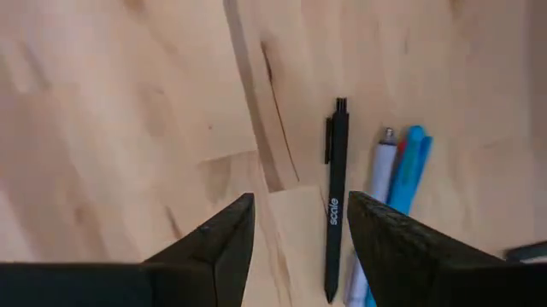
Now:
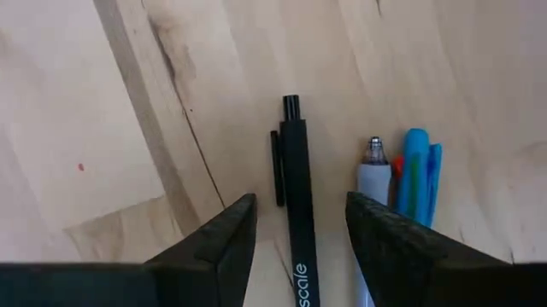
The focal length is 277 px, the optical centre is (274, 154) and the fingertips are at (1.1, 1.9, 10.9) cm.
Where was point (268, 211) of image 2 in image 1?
[318, 164]
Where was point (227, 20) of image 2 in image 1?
[307, 47]
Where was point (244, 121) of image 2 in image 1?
[310, 106]
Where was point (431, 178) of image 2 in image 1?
[421, 158]
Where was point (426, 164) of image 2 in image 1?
[419, 148]
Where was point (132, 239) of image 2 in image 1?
[235, 174]
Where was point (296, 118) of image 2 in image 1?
[343, 113]
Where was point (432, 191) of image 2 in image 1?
[421, 165]
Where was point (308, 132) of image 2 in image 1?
[350, 121]
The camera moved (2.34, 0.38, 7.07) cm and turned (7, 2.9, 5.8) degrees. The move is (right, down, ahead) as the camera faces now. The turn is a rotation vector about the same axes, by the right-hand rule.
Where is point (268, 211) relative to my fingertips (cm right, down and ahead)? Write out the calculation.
Match in image 1: (318, 164)
Lens distortion: small
Corrected for the turn = (318, 164) rotated by (-7, -2.9, -5.8) degrees = (307, 194)
Shift in x = 307 - 268 = 39 px
Pixels from centre = 307 - 274 = 33 px
Depth = (focal length * move right - pixels from centre * move ahead) / shift = (277 * 2.34 - 33 * 7.07) / 39 = (648.18 - 233.31) / 39 = 414.87 / 39 = 10.6 cm
Right of the camera = (x - centre x) * depth / focal length = (268 - 274) * 10.6 / 277 = -0.2 cm
Down from the camera = (y - centre y) * depth / focal length = (211 - 154) * 10.6 / 277 = 2.2 cm
From the fingertips = (right, down, depth) - fingertips = (-0.2, 2.2, 10.6) - (1.1, 1.9, 10.9) = (-1.3, 0.3, -0.3) cm
Would closing now pinch that exact spot? yes
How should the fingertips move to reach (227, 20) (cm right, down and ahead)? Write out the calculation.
Match in image 1: (307, 47)
Lens distortion: small
Corrected for the turn = (307, 47) rotated by (-7, -2.9, -5.8) degrees = (283, 83)
Shift in y = 83 - 20 = 63 px
Pixels from centre = 83 - 154 = -71 px
Depth = (focal length * move down - pixels from centre * move ahead) / shift = (277 * 0.38 - (-71) * 7.07) / 63 = (105.26 - (-501.97)) / 63 = 607.23 / 63 = 9.6 cm
Right of the camera = (x - centre x) * depth / focal length = (227 - 274) * 9.6 / 277 = -1.6 cm
Down from the camera = (y - centre y) * depth / focal length = (20 - 154) * 9.6 / 277 = -4.6 cm
From the fingertips = (right, down, depth) - fingertips = (-1.6, -4.6, 9.6) - (1.1, 1.9, 10.9) = (-2.7, -6.5, -1.3) cm
Would closing now pinch that exact spot? no
